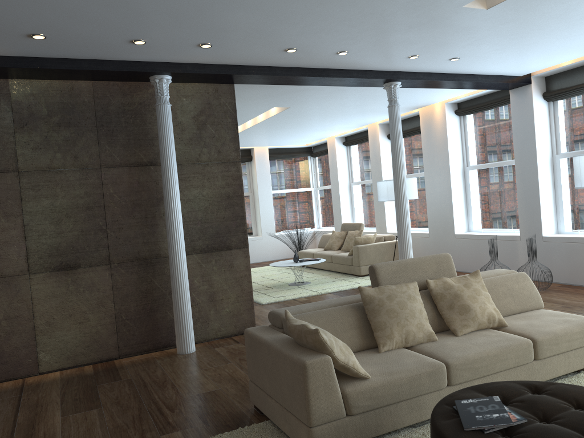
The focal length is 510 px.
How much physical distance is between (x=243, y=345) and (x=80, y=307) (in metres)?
1.71

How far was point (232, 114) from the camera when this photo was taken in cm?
585

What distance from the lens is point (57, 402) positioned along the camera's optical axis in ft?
13.7

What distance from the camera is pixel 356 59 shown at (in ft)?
18.3

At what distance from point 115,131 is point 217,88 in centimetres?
124

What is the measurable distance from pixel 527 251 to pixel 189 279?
513 centimetres

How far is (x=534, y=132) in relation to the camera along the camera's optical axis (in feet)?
24.1

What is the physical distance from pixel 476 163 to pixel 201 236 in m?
5.46

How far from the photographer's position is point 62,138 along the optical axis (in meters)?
5.08

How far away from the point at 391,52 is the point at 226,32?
1.97m

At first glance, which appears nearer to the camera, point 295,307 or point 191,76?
point 295,307

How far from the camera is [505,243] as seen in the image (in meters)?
8.00

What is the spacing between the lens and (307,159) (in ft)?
46.8

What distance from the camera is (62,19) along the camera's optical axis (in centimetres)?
381

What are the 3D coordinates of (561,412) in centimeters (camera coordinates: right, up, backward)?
(130, -94, -244)

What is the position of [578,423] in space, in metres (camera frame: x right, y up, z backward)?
(1.30, -0.93, -2.30)

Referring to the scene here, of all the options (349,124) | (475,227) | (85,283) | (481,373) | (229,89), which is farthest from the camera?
(349,124)

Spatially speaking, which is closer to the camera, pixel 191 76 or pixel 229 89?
pixel 191 76

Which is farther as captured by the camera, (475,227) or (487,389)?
(475,227)

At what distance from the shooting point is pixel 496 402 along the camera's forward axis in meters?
2.51

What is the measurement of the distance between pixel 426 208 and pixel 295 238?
140 inches

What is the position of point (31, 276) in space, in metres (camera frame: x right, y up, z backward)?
(-2.55, -0.57, -4.96)

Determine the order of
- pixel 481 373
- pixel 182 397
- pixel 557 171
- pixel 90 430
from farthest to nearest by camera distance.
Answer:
1. pixel 557 171
2. pixel 182 397
3. pixel 90 430
4. pixel 481 373
